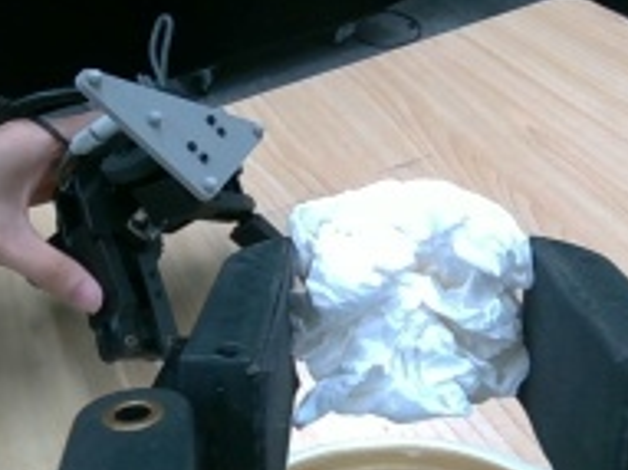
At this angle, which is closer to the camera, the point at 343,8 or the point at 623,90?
the point at 623,90

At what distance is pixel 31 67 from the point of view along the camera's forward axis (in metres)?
1.41

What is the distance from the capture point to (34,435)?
1.195 feet

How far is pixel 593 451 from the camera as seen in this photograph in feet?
0.26

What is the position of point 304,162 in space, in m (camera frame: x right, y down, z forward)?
(-0.006, -0.052, 0.520)

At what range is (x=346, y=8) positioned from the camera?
1673 mm

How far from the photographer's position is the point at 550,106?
1.761 feet

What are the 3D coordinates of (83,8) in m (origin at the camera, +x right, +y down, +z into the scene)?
(-0.436, -0.433, 1.394)

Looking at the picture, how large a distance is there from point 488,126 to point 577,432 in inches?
18.36

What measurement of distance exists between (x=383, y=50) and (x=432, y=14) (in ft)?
0.65

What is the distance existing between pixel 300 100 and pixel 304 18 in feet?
3.70

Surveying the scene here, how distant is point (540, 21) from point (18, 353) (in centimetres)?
51.3

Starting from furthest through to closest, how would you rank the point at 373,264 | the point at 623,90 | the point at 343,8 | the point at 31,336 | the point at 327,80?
the point at 343,8 → the point at 327,80 → the point at 623,90 → the point at 31,336 → the point at 373,264

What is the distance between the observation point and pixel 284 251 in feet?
0.33

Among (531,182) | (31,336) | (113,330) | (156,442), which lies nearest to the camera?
(156,442)

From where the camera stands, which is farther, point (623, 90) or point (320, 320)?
point (623, 90)

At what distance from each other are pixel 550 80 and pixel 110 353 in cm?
41.0

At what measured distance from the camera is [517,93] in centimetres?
55.8

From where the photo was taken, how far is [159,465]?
6.2 centimetres

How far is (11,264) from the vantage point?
1.067 ft

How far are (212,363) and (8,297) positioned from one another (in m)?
0.41

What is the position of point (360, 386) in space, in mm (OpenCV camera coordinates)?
(6, 21, 98)

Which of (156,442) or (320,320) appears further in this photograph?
(320,320)
